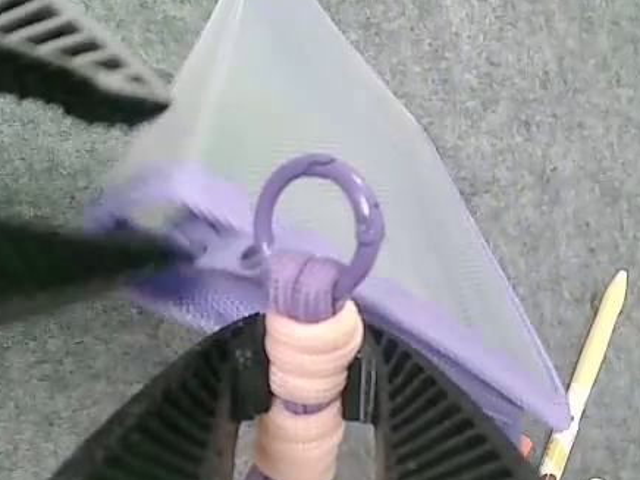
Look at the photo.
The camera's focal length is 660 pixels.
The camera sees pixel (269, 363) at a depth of 11.8 centimeters.
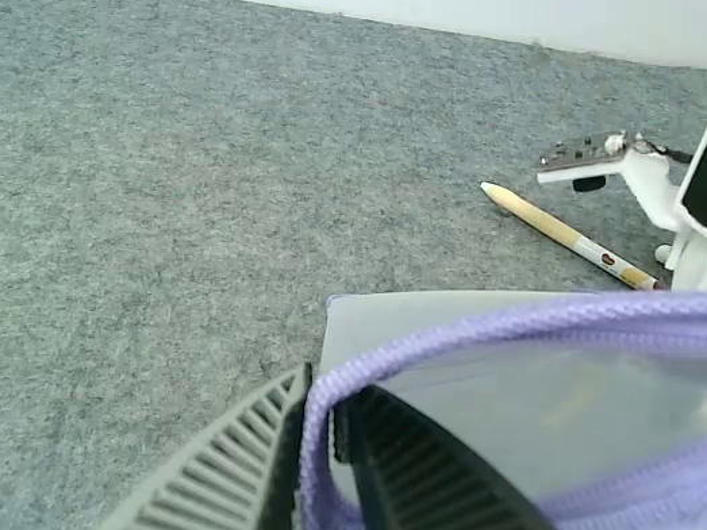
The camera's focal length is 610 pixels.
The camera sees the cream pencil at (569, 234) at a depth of 36.8 centimeters.
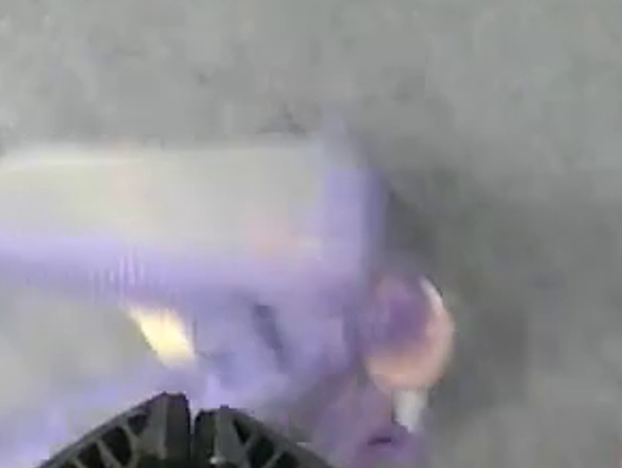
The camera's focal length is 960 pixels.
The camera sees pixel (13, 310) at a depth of 34.8 centimeters.
